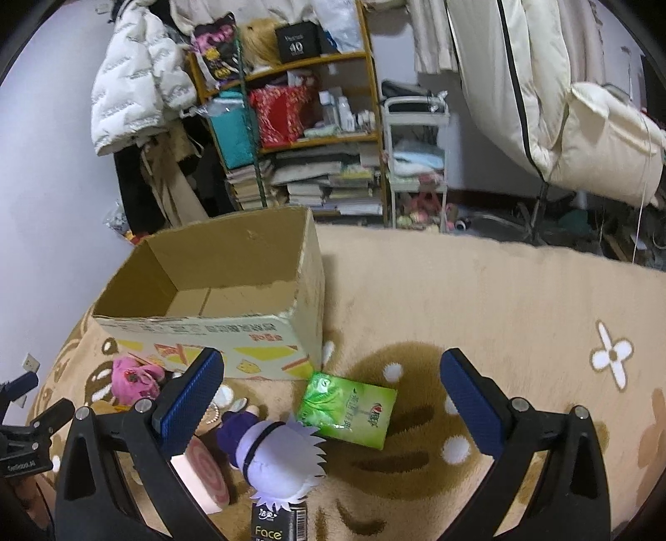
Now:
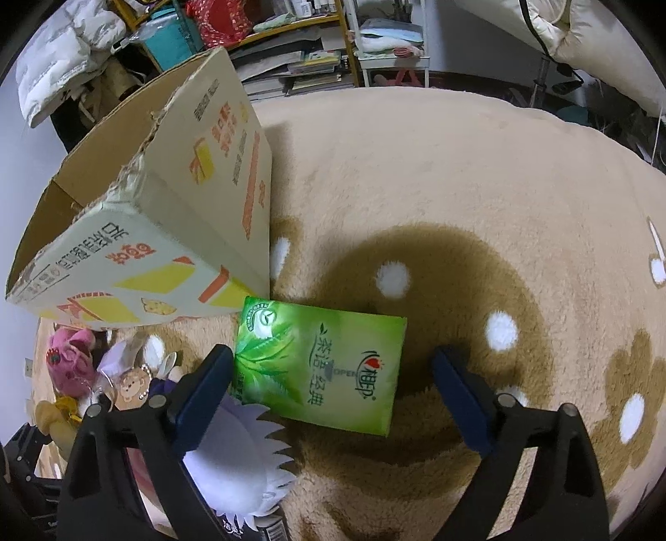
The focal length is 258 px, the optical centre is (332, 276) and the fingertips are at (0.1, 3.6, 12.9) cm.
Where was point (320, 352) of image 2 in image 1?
[352, 401]
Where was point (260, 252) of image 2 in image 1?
[318, 347]
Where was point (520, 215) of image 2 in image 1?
[478, 336]
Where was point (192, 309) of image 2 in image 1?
[271, 373]
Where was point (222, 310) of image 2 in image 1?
[289, 377]
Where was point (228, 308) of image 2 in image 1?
[295, 376]
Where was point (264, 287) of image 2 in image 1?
[318, 367]
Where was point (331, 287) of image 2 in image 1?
[358, 372]
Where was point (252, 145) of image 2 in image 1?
[319, 280]
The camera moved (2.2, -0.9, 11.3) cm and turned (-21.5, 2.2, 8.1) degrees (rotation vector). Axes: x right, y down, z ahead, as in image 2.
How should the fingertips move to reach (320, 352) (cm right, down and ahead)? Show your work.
Match in image 1: (352, 401)
Lens distortion: too large to triangulate
Depth ≈ 10.4 cm
Right of the camera = (x − centre x) × depth ÷ focal length = (320 − 332) × 10.4 ÷ 258 = -0.5 cm
Down from the camera = (y − centre y) × depth ÷ focal length = (352 − 276) × 10.4 ÷ 258 = 3.1 cm
From the fingertips = (right, down, depth) − fingertips = (-0.5, 3.1, 10.4) − (0.1, 3.6, 12.9) = (-0.6, -0.5, -2.5) cm
Between the fingers? maybe
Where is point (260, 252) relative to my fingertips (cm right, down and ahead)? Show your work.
Match in image 1: (318, 347)
Lens distortion: small
Without the rotation = (318, 347) rotated by (21.5, -2.2, -8.1) degrees = (312, 251)
Parallax in x = 312 − 260 = 52 px
Pixels from centre = 312 − 332 = -20 px
Depth = (focal length × move right − pixels from centre × move ahead) ÷ parallax = (258 × 2.2 − (-20) × 11.3) ÷ 52 = (567.6 − (-226)) ÷ 52 = 793.6 ÷ 52 = 15.3 cm
Right of the camera ≈ -4.4 cm
Down from the camera ≈ -1.5 cm
From the fingertips = (right, down, depth) − fingertips = (-4.4, -1.5, 15.3) − (0.1, 3.6, 12.9) = (-4.5, -5.1, 2.4) cm
Between the fingers? no
